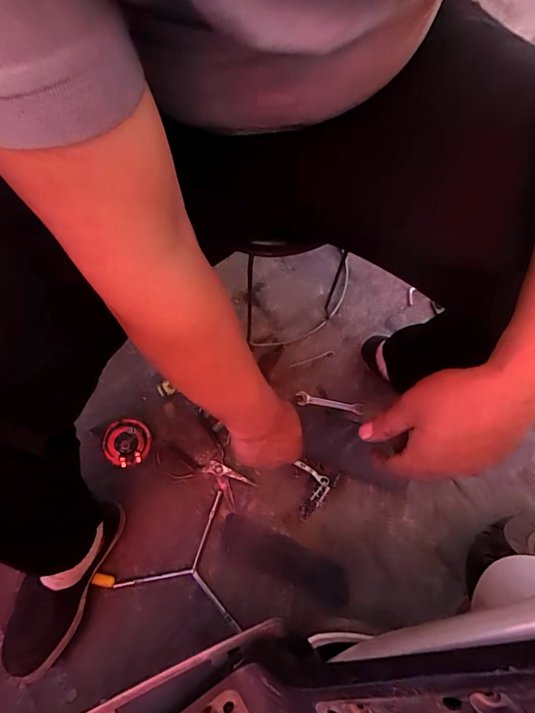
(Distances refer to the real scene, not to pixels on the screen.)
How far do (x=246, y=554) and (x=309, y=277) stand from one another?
1.888 feet

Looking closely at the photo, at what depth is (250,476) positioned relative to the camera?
0.722 meters

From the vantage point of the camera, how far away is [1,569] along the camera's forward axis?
0.652m

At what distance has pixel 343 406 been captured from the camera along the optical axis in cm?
77.9

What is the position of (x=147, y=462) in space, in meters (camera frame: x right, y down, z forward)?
(-0.224, 0.200, 0.718)

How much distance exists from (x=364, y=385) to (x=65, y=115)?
707 mm

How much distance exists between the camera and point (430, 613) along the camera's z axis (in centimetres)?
65.3

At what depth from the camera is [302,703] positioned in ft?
0.922

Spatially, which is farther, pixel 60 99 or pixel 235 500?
pixel 235 500

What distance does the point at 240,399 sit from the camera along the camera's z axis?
0.367 m

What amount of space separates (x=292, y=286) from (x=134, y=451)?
18.64 inches

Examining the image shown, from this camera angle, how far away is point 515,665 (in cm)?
18.6

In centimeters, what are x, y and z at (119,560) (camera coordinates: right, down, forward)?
(-25.9, 35.7, 65.8)

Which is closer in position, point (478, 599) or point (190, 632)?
point (478, 599)

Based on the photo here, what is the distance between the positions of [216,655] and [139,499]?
36.4 cm

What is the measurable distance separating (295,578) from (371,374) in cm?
42.0

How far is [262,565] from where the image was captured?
670mm

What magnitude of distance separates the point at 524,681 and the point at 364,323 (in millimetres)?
705

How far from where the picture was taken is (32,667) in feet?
1.785

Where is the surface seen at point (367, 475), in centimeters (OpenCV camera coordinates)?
(18.7, 22.4, 72.5)

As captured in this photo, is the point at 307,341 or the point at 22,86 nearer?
the point at 22,86

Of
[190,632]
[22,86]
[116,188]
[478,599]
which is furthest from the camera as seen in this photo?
[190,632]

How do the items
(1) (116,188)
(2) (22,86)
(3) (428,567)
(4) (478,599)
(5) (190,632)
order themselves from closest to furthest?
(2) (22,86), (1) (116,188), (4) (478,599), (5) (190,632), (3) (428,567)
